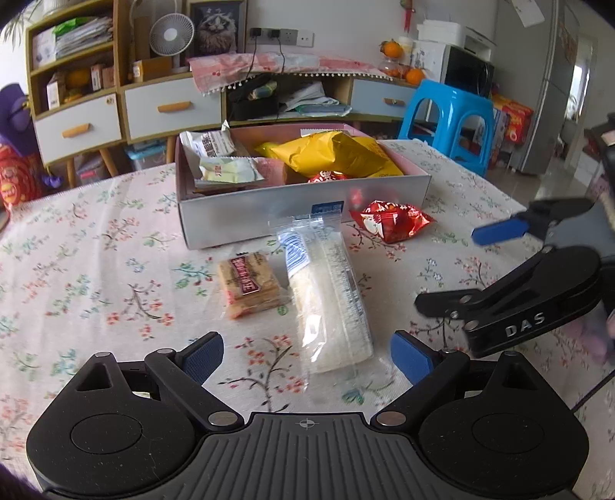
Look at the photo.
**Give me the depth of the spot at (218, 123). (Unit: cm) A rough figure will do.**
97 centimeters

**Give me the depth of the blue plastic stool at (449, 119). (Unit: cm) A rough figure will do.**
91 centimeters

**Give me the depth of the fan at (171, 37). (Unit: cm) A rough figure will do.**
73 centimeters

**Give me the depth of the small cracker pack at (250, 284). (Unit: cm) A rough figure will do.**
18 centimeters

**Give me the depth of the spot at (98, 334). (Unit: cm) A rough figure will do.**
16 centimeters

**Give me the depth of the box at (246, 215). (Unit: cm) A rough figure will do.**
22 centimeters

